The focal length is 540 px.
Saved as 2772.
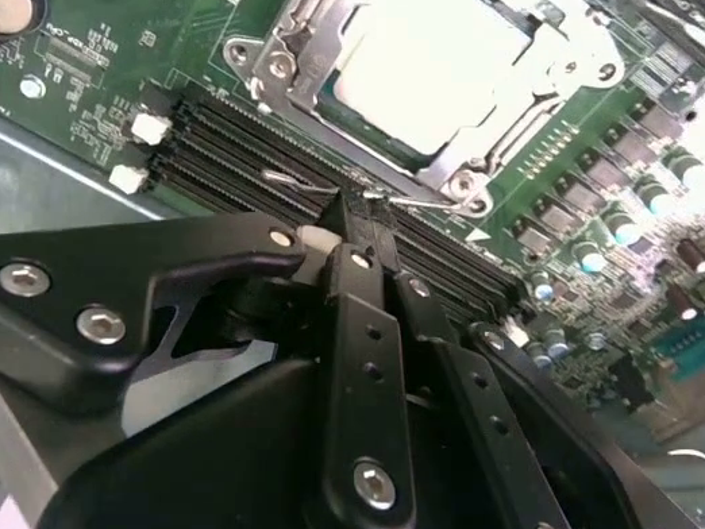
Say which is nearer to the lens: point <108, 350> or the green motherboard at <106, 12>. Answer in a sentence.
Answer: The nearer one is point <108, 350>.
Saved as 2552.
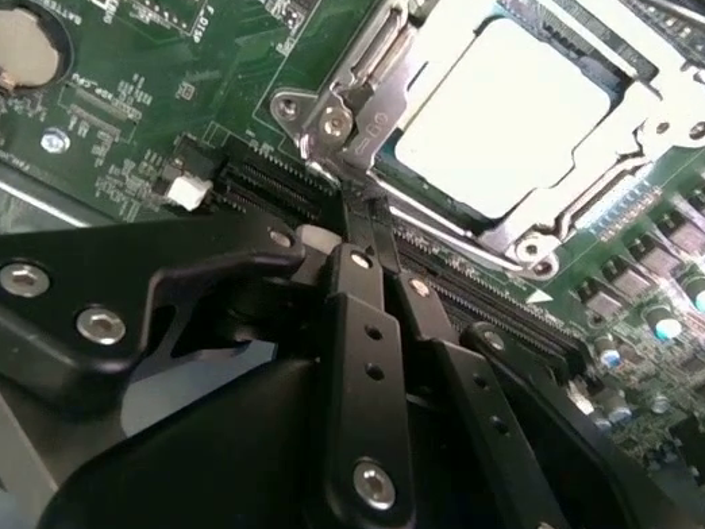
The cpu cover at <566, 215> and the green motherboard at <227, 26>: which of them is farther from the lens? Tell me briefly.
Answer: Probably the cpu cover.
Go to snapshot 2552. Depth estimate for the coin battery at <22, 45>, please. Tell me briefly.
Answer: Estimated at 0.128 m.
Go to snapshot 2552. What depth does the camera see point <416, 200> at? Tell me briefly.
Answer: Maybe 0.161 m.
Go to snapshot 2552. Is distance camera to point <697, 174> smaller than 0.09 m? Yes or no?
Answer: No
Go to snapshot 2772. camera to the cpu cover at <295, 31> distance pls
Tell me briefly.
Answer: Somewhere near 0.149 m.
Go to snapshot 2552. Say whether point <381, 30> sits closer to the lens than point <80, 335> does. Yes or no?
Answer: No
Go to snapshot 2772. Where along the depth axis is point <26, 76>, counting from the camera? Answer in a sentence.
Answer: It's roughly 0.162 m from the lens.
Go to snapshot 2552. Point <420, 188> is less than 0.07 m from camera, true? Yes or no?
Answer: No
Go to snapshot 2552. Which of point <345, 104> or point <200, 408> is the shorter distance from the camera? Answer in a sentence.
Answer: Point <200, 408> sits closer.
